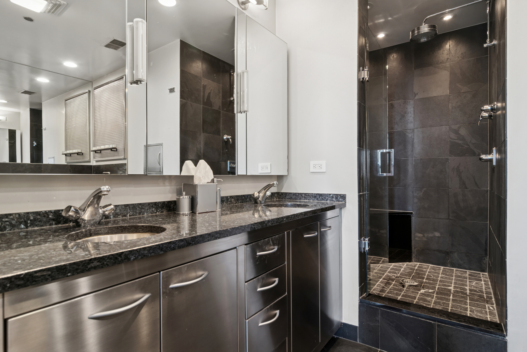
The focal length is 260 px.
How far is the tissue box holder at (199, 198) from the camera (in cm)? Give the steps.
Edges: (182, 191), (216, 191)
Physical span ≈ 18.1 cm
Span in the image = 216 - 182 = 34 px
Depth = focal length × physical span / span in the image = 260 × 18.1 / 34 = 138.4 cm
